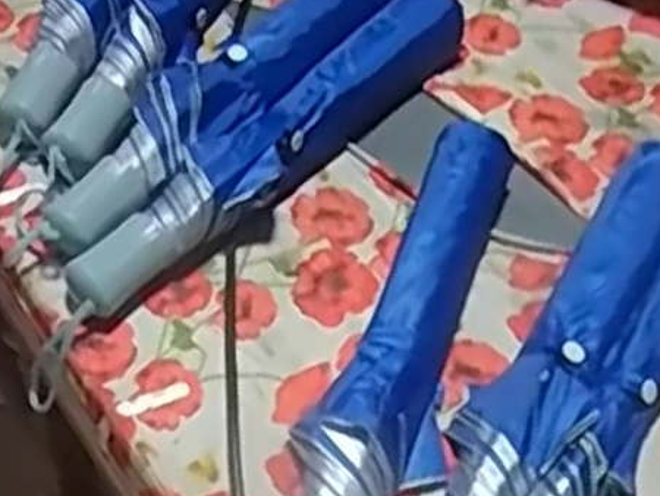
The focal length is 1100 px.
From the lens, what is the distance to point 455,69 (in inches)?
30.99

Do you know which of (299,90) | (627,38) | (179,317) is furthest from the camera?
(627,38)

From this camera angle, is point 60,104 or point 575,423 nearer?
point 575,423

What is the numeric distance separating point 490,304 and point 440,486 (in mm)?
129

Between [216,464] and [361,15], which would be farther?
[361,15]

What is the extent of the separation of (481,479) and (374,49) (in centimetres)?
30.4

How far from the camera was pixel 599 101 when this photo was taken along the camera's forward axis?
78.9cm

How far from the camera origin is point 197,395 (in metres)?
0.612

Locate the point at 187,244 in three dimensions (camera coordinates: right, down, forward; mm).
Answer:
(-84, -2, 644)

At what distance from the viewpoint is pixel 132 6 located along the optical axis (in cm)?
73.6

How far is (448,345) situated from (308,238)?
10.9 cm

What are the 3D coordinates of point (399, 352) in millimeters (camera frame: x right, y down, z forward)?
(37, 57, 604)

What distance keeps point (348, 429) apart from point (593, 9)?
1.409ft

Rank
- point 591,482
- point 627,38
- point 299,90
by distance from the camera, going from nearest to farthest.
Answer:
point 591,482 → point 299,90 → point 627,38

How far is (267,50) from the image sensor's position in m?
0.728

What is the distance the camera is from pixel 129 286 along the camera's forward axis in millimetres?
622

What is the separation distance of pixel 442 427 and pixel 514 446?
0.173 feet

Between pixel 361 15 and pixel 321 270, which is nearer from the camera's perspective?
pixel 321 270

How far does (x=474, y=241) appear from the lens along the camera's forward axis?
67.0 centimetres

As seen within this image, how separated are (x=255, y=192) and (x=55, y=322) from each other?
14.1cm

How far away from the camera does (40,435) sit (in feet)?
4.324

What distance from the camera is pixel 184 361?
2.040ft

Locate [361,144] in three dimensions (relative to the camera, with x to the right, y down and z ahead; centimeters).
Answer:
(2.0, -6.8, 73.5)
